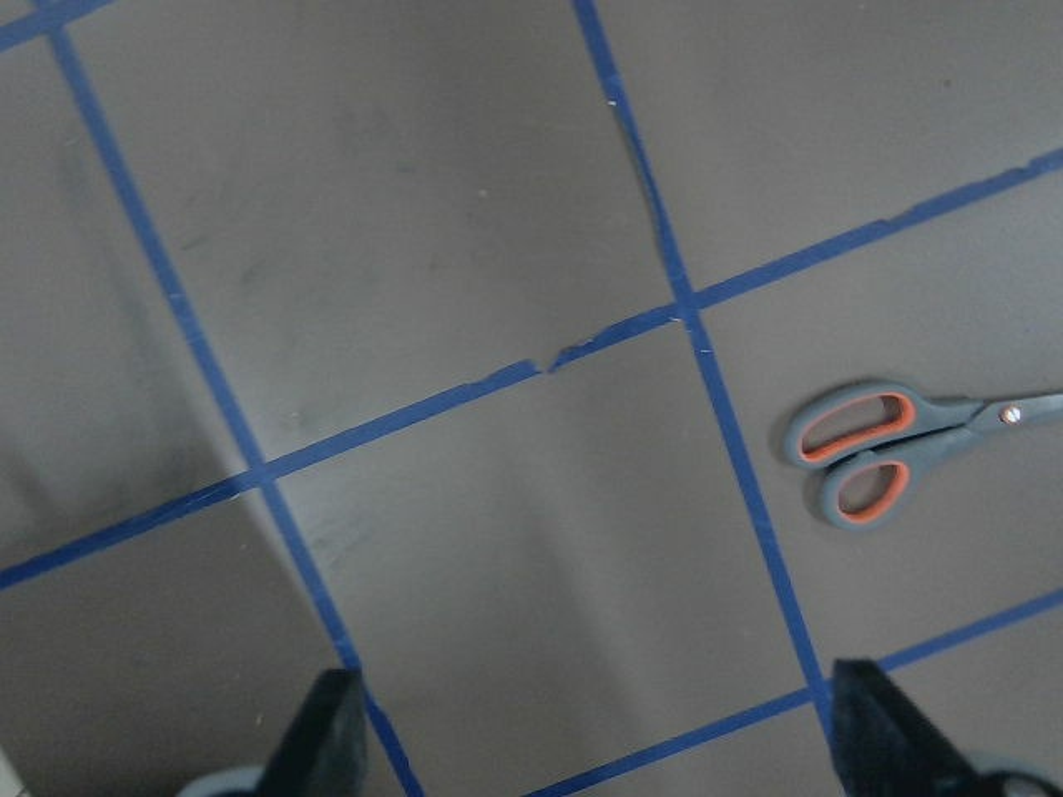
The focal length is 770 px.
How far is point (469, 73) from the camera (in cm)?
37.6
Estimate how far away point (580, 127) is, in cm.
38.3
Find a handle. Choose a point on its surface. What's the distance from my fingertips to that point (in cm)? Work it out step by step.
Where the fingertips would meet: at (592, 679), depth ≈ 16.0 cm
Handle: at (917, 415), depth ≈ 41.3 cm
Forward = object depth - fingertip depth = 41.3 - 16.0 = 25.3 cm
Right of the fingertips ≈ 19.3 cm
Down from the fingertips ≈ -5.0 cm
Total distance = √(forward² + right² + down²) = √(25.3² + 19.3² + (-5.0)²) = 32.2 cm
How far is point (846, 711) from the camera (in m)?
0.14
